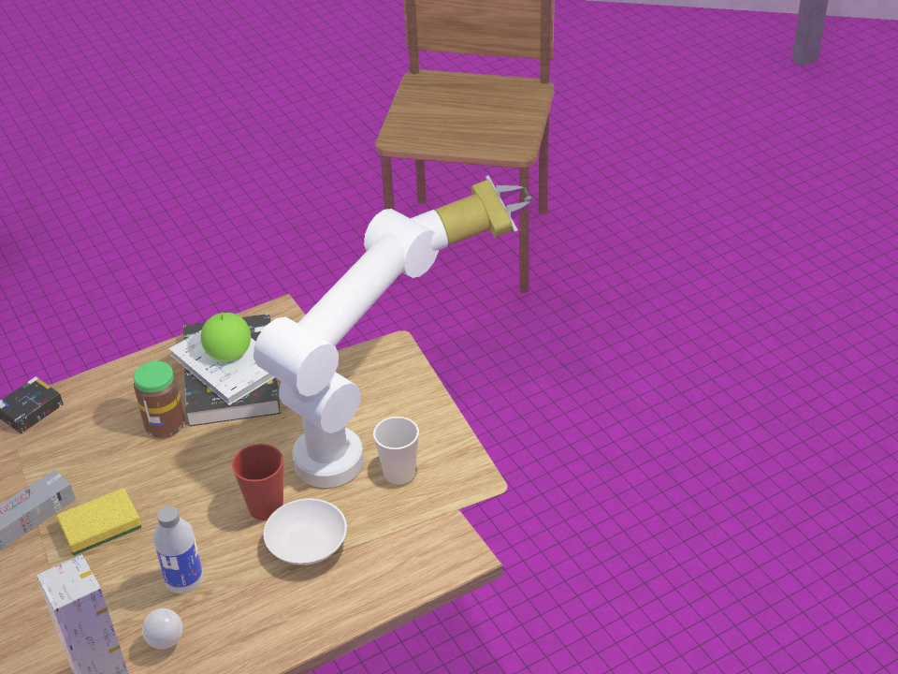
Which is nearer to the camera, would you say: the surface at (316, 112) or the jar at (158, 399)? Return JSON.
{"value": "jar at (158, 399)"}

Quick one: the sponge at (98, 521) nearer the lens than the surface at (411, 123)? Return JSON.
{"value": true}

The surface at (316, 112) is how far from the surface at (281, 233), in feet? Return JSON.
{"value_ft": 2.2}

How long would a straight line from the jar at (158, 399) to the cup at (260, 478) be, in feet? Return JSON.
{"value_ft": 0.7}

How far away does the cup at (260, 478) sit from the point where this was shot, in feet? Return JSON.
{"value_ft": 7.0}

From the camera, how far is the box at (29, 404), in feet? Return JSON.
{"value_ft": 7.5}

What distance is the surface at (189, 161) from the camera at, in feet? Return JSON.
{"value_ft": 14.6}

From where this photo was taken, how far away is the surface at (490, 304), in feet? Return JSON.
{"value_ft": 12.7}

